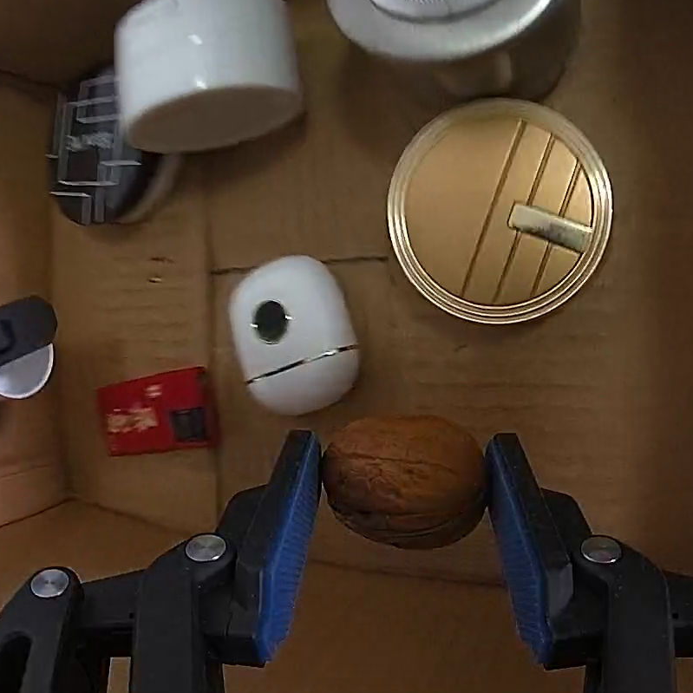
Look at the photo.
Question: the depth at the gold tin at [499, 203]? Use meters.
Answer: 0.137 meters

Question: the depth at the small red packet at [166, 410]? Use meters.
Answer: 0.203 meters

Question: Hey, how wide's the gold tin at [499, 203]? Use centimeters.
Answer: 6.1 centimeters

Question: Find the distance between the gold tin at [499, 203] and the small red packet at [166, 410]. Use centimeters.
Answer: 15.5 centimeters

